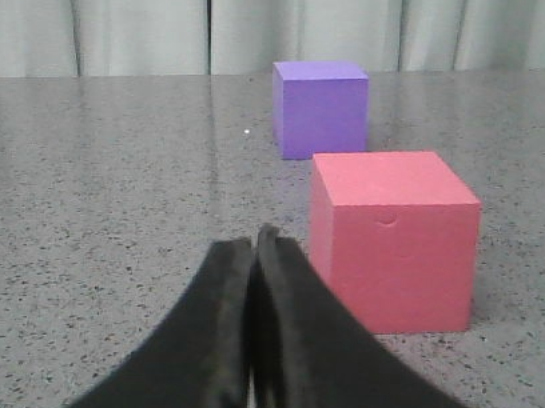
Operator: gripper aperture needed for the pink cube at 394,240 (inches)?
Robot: 3.0 inches
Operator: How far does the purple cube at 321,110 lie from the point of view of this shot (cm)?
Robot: 46.5 centimetres
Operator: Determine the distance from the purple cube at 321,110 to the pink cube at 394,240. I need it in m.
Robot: 0.211 metres
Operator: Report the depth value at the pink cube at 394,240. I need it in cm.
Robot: 26.3 centimetres
